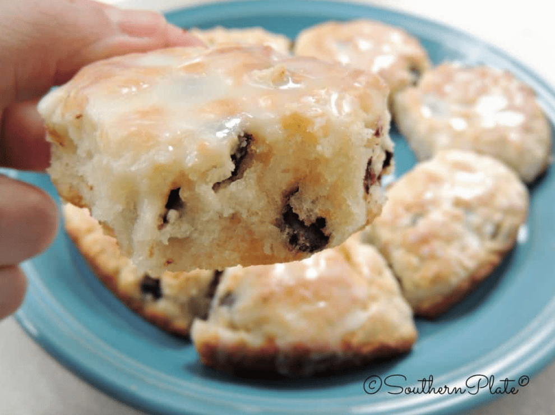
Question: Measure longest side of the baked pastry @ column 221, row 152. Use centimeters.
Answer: Estimated 6.2 centimeters.

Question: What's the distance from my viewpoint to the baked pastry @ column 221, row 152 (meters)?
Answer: Maybe 0.143 meters.

